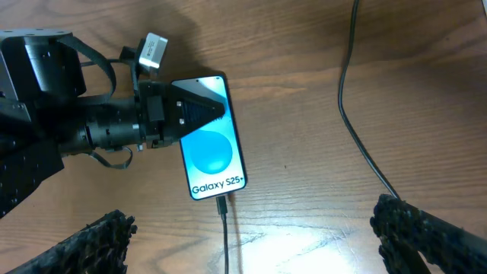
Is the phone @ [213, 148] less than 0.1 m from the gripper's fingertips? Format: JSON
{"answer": false}
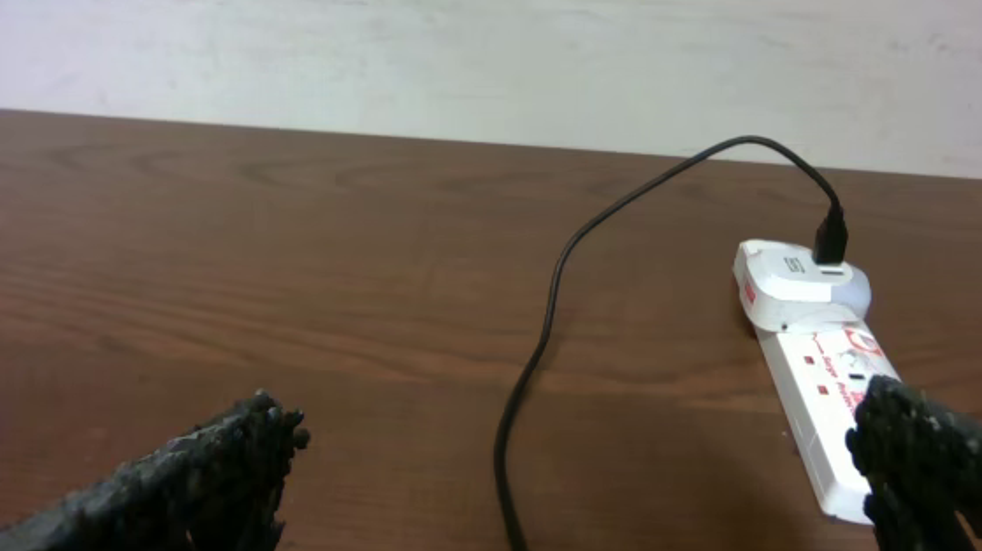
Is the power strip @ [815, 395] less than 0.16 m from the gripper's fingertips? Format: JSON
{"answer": false}
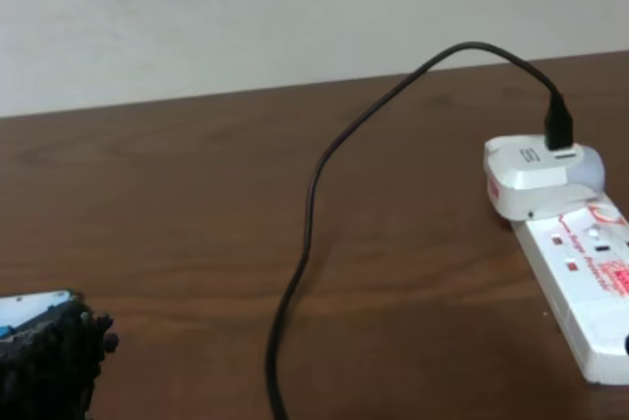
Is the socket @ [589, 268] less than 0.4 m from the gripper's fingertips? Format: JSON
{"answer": true}
